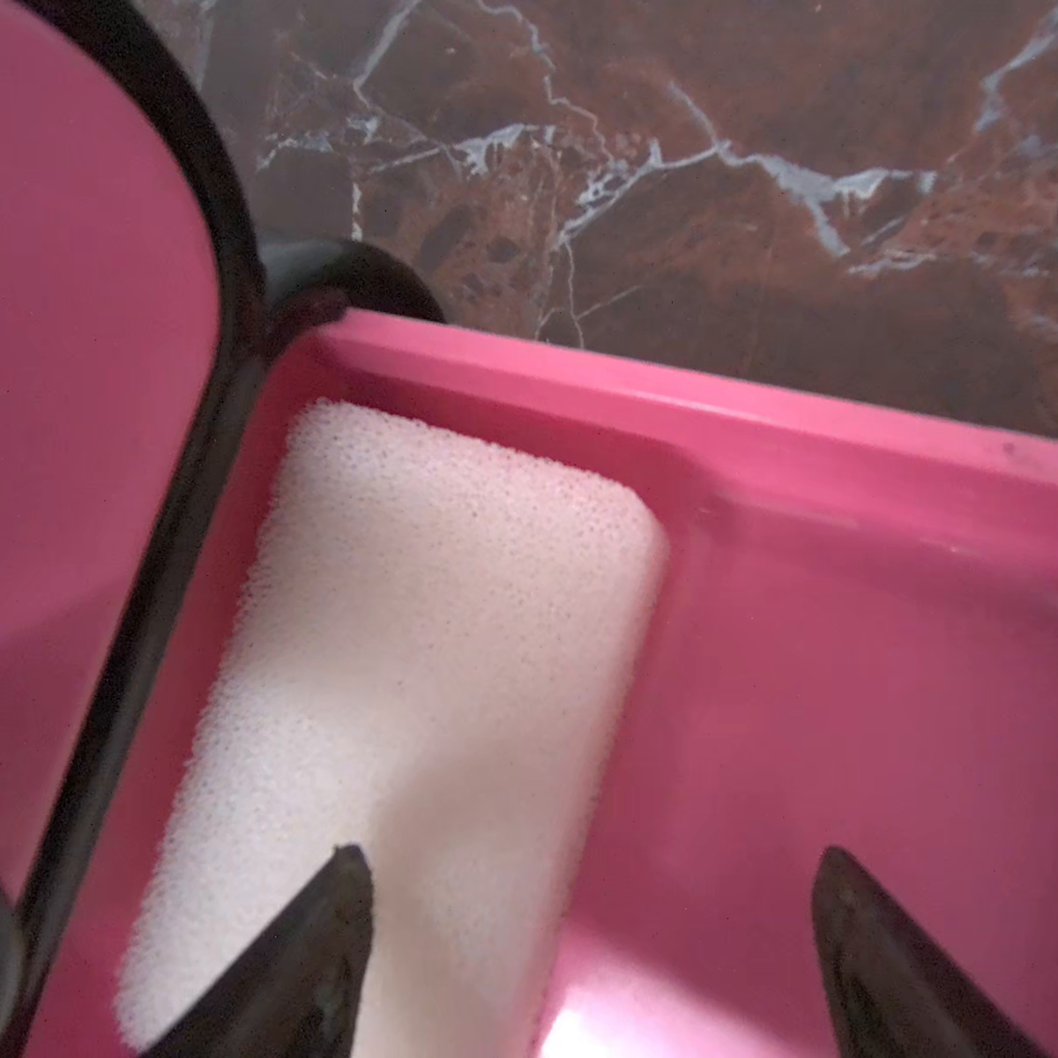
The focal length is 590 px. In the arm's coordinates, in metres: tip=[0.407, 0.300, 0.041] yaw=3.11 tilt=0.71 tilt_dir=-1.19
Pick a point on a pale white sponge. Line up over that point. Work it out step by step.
Pale white sponge: pixel (420, 639)
Where the gripper would land: (624, 837)
Error right in the image ≈ -0.027 m
Error up in the image ≈ 0.033 m
Image right, in the arm's axes = (cos(yaw), sin(yaw)) = (cos(3.11), sin(3.11)) = (-1.000, 0.032)
Image up, in the arm's axes = (-sin(yaw), cos(yaw)) = (-0.032, -1.000)
Move = error right · image right + error up · image up = -0.027 · (-1.000, 0.032) + 0.033 · (-0.032, -1.000) = (0.026, -0.034) m
Target = tip + move = (0.407, 0.300) + (0.026, -0.034) = (0.433, 0.266) m
Length of the move = √(0.026² + (-0.034)²) = 0.043 m
Lined up already (within 0.02 m)? 0.043 ≥ 0.02, so no
